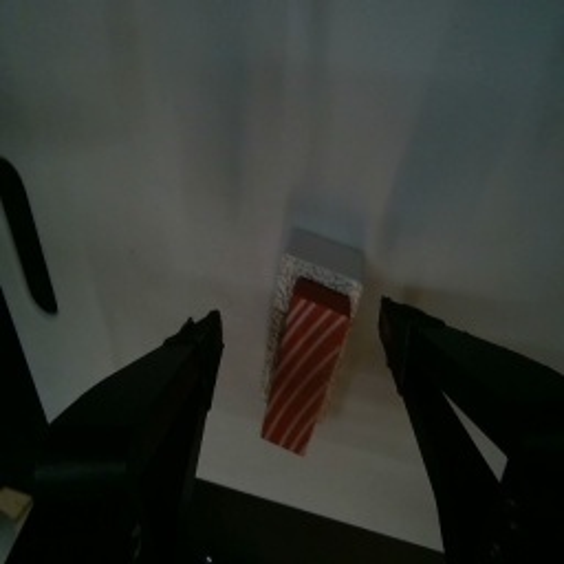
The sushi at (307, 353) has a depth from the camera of 6.7 in.
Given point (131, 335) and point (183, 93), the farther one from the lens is point (131, 335).
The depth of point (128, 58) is 6.8 in.
